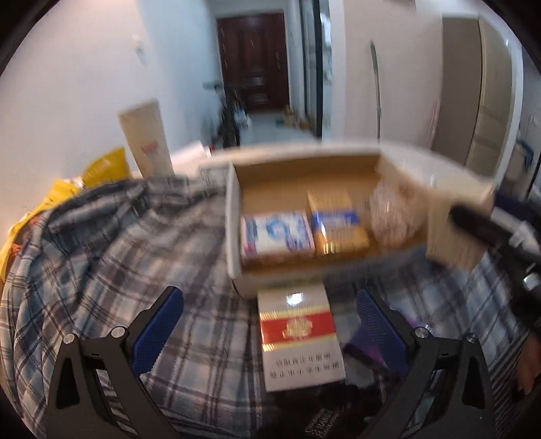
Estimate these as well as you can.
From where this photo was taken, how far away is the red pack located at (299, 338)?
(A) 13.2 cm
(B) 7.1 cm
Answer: A
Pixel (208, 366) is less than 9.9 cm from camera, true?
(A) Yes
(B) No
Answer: B
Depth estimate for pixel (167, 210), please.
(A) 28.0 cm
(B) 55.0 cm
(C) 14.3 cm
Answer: A
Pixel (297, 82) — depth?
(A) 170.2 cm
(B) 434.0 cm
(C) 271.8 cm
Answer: C
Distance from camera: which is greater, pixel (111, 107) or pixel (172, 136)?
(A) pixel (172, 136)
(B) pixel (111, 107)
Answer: A
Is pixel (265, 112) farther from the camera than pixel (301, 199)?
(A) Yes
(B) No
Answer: A
